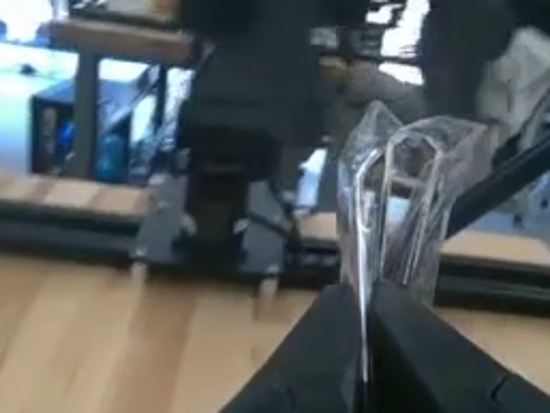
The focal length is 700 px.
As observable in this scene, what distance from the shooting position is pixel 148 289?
56.1cm

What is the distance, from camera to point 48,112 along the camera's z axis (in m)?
2.38

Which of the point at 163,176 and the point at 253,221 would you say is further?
the point at 163,176

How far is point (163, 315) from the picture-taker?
0.53m

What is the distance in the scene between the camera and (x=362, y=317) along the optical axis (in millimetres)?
93

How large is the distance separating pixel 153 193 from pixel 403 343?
0.67 meters

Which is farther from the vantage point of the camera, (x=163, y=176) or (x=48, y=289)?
(x=163, y=176)

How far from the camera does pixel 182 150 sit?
560 millimetres

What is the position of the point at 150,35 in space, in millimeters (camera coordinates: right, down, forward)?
(-309, -430, 1746)

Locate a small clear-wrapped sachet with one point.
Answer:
(399,191)

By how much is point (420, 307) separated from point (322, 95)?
5.7 centimetres

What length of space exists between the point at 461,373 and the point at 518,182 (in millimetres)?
515

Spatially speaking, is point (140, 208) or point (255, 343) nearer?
point (255, 343)

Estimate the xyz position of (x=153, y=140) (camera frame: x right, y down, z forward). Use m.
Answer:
(-0.494, -0.271, 2.852)

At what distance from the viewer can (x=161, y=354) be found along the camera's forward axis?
18.94 inches

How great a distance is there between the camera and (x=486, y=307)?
0.60 meters

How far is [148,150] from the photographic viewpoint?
2806 mm

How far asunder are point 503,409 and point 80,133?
6.328 ft
